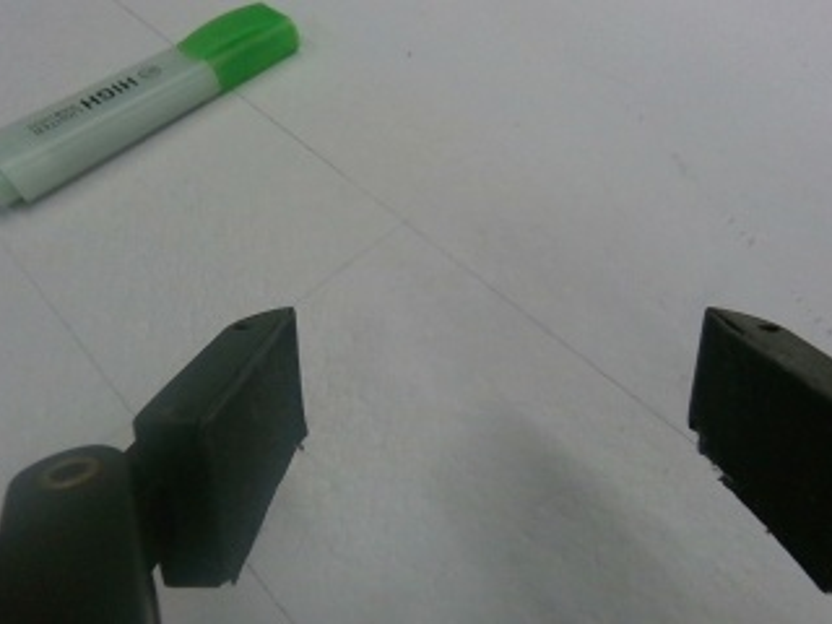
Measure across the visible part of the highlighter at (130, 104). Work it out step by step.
Physical size ≈ 2.4 cm
Opposite edges: (115, 74), (147, 137)
Size in pixels = sqrt((147 - 115)^2 + (137 - 74)^2) = 71 px
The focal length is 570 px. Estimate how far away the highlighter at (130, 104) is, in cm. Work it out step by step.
Depth = focal length * physical size / size in pixels = 570 * 2.4 / 71 = 19.3 cm
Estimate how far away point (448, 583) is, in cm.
12.2
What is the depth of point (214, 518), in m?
0.07
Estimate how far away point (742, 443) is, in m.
0.09
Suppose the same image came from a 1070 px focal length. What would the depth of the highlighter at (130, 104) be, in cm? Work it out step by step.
Depth = focal length * physical size / size in pixels = 1070 * 2.4 / 71 = 36.2 cm
